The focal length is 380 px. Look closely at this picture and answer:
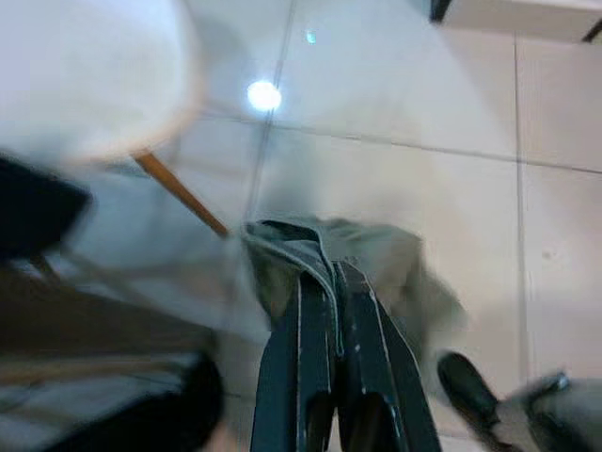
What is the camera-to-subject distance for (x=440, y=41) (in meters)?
0.952

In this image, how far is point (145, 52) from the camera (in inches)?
18.54

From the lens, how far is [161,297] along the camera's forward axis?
82.2cm

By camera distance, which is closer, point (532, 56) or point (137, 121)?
point (137, 121)

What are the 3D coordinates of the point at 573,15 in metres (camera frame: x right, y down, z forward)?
(0.645, -0.499, 0.919)

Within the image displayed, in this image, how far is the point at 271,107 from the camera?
0.897m

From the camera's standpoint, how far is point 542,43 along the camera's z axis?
956 millimetres

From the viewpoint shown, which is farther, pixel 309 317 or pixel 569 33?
pixel 569 33

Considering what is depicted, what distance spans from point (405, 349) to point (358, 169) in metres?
0.803

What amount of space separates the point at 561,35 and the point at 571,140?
0.961 feet

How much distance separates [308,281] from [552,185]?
944 mm

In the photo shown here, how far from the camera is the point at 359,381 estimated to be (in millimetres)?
67

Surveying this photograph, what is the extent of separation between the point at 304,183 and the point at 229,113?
24.5 cm

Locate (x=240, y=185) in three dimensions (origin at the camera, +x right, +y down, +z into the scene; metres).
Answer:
(-0.138, -0.086, 0.852)

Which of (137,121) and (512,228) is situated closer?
(137,121)

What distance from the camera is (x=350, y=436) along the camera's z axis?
6.8cm

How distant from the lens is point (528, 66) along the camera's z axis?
0.936m
